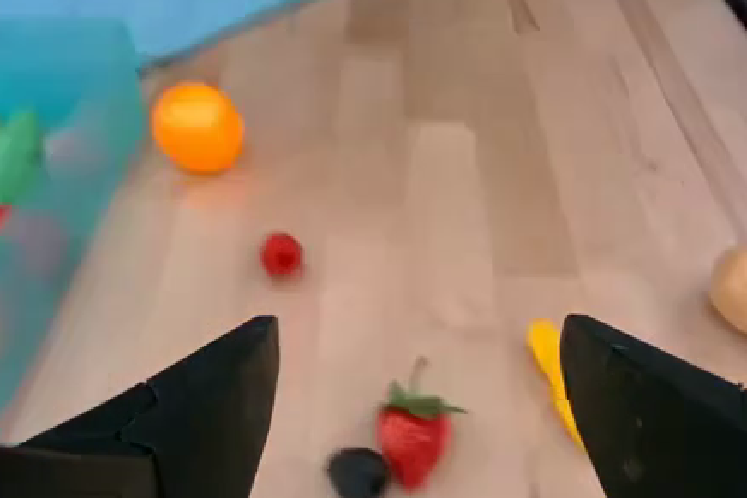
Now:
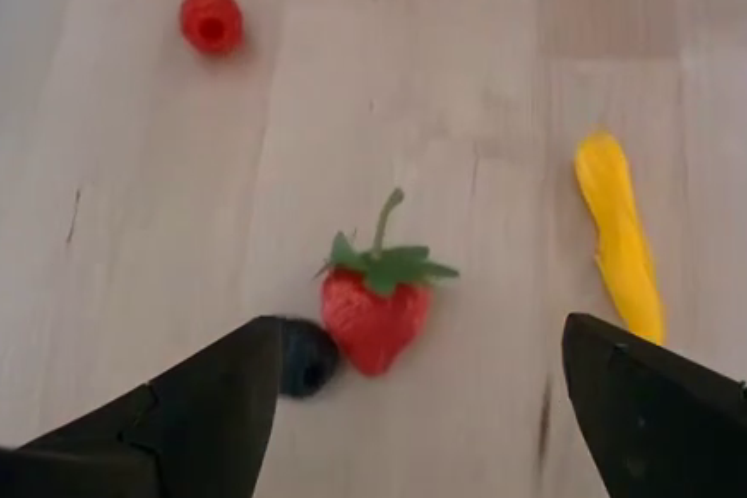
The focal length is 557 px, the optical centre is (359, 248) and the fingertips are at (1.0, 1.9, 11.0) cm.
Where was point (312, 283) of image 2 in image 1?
[364, 426]
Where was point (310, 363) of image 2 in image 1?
[373, 477]
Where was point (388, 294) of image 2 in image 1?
[428, 417]
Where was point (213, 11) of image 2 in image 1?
[285, 247]
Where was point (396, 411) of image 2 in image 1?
out of view
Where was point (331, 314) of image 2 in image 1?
[386, 437]
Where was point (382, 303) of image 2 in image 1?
[423, 425]
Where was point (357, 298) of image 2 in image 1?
[405, 424]
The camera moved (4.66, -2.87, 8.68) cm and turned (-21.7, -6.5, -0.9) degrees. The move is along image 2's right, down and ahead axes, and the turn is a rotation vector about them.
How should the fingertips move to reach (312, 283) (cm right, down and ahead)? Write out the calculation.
Same point in image 1: (364, 426)
Lens distortion: small
Corrected for the turn = (364, 426) rotated by (21.7, 6.5, 0.9) degrees = (426, 210)
Parallax in x = 426 - 312 = 114 px
Pixels from centre = 426 - 359 = 67 px
Depth = (focal length * move right - pixels from centre * move ahead) / parallax = (557 * 4.66 - 67 * 8.68) / 114 = (2595.62 - 581.56) / 114 = 2014.06 / 114 = 17.7 cm
Right of the camera = (x - centre x) * depth / focal length = (312 - 359) * 17.7 / 557 = -1.5 cm
Down from the camera = (y - centre y) * depth / focal length = (283 - 248) * 17.7 / 557 = 1.1 cm
Offset = (right, down, depth) - fingertips = (-1.5, 1.1, 17.7) - (1.0, 1.9, 11.0) = (-2.5, -0.8, 6.7) cm
Would closing now pinch that exact spot? no
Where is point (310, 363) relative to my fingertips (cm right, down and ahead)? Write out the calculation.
Same point in image 1: (373, 477)
Lens distortion: small
Corrected for the turn = (373, 477) rotated by (21.7, 6.5, 0.9) degrees = (432, 256)
Parallax in x = 432 - 310 = 122 px
Pixels from centre = 432 - 359 = 73 px
Depth = (focal length * move right - pixels from centre * move ahead) / parallax = (557 * 4.66 - 73 * 8.68) / 122 = (2595.62 - 633.64) / 122 = 1961.98 / 122 = 16.1 cm
Right of the camera = (x - centre x) * depth / focal length = (310 - 359) * 16.1 / 557 = -1.4 cm
Down from the camera = (y - centre y) * depth / focal length = (363 - 248) * 16.1 / 557 = 3.3 cm
Offset = (right, down, depth) - fingertips = (-1.4, 3.3, 16.1) - (1.0, 1.9, 11.0) = (-2.4, 1.4, 5.1) cm
Would closing now pinch that exact spot? no
